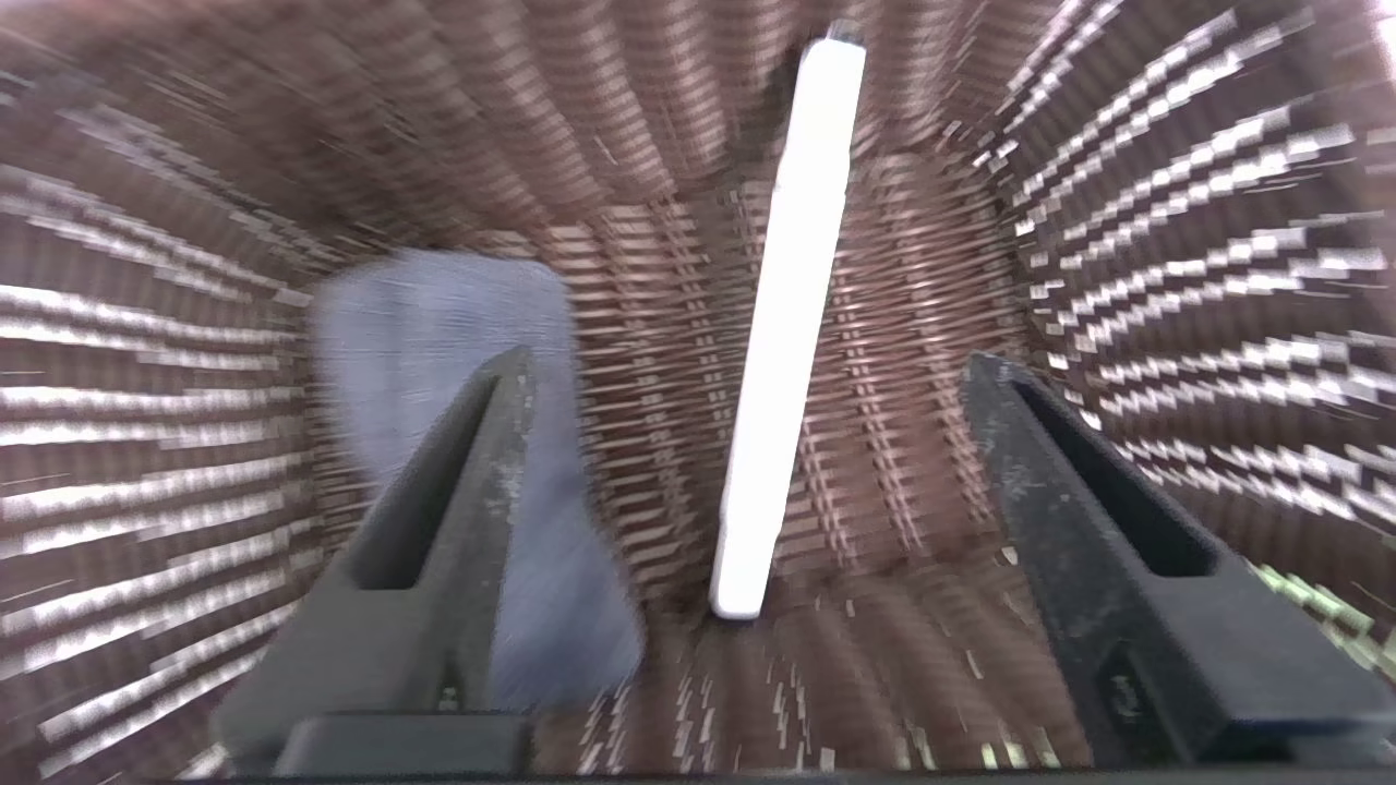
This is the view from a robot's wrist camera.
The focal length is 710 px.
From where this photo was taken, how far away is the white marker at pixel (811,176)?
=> Looks like 18.1 cm.
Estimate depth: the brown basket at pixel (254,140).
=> Looks like 18.0 cm.
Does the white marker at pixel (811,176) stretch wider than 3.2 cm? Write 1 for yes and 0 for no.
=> 0
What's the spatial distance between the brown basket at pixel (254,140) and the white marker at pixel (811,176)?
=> Approximately 14.5 cm.
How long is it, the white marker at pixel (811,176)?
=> My estimate is 15.7 cm.
